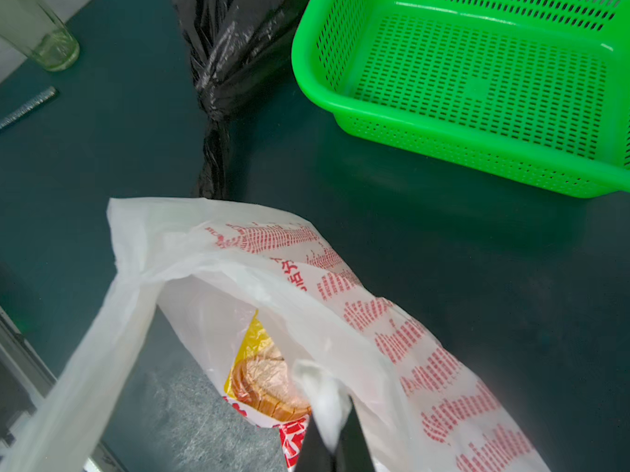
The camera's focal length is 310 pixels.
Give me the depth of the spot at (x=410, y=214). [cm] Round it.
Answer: approx. 35cm
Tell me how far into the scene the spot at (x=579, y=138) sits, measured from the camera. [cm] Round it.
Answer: approx. 35cm
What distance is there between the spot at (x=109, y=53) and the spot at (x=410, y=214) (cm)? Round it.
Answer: approx. 49cm
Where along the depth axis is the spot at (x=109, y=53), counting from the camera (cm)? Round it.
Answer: approx. 47cm
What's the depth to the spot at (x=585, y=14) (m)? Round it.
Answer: approx. 0.36m
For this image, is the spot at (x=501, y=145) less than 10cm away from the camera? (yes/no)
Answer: no
